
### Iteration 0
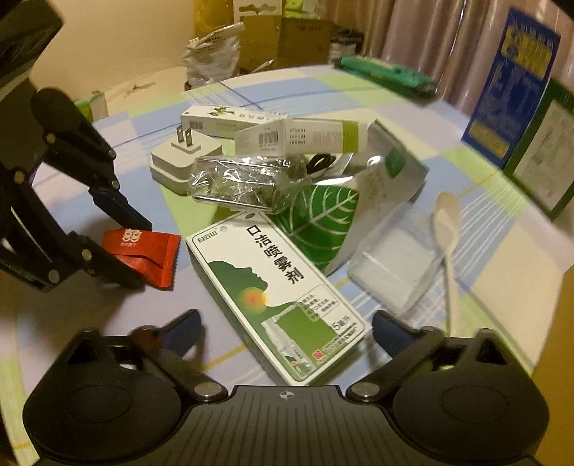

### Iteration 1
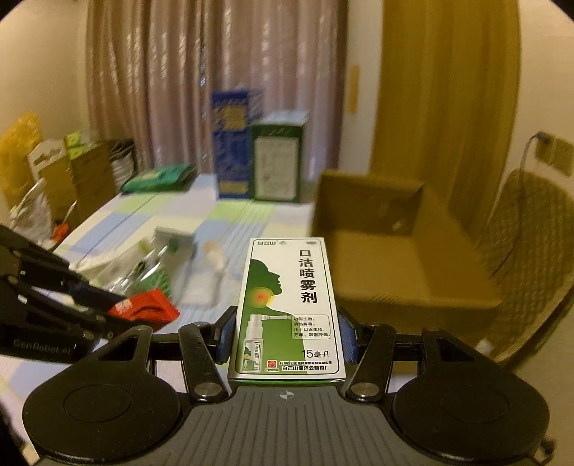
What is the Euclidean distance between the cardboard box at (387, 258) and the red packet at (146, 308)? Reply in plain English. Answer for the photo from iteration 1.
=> Approximately 429 mm.
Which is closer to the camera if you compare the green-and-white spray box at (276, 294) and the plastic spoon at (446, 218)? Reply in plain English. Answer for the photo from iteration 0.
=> Closer: the green-and-white spray box
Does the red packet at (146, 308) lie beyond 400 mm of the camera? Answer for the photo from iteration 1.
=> nope
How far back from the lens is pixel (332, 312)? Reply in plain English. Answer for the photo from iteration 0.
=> It's 139 mm away.
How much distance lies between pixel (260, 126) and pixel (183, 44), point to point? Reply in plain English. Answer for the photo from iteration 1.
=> About 1249 mm, straight-line.
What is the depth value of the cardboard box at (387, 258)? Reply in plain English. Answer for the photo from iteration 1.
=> I'd say 484 mm.
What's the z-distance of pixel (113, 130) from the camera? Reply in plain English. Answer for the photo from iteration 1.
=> Its depth is about 1559 mm.
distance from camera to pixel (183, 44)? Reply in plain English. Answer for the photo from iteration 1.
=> About 1173 mm from the camera.
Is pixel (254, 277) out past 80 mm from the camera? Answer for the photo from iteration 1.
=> yep
